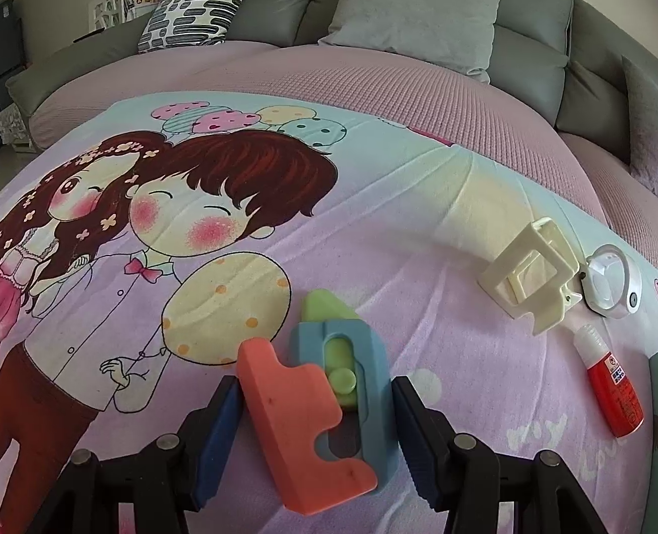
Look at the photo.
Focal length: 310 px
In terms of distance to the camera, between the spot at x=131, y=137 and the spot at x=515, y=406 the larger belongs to the spot at x=131, y=137.
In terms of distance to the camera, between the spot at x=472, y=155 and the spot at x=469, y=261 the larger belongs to the spot at x=472, y=155.
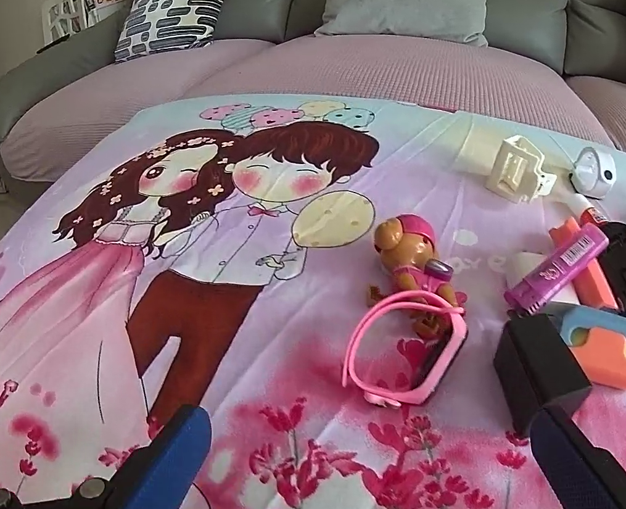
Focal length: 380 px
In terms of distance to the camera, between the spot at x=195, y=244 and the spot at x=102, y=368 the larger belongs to the spot at x=195, y=244.
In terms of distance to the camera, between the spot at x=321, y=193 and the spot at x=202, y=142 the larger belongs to the spot at x=202, y=142.
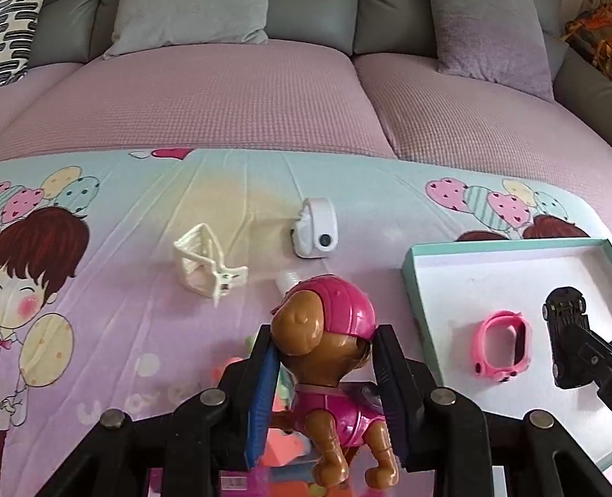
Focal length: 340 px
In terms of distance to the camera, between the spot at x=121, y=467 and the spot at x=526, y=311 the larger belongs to the spot at x=526, y=311.
